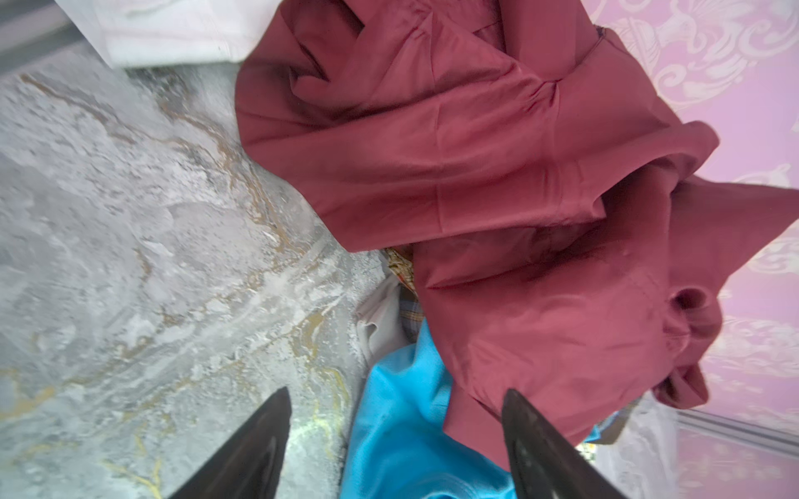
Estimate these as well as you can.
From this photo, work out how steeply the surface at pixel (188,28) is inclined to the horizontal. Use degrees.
21 deg.
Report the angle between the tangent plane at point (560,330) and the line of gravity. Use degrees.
43 deg.
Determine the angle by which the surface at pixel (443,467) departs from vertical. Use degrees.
26 deg.
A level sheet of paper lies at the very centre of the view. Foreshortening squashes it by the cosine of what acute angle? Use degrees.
37 deg.
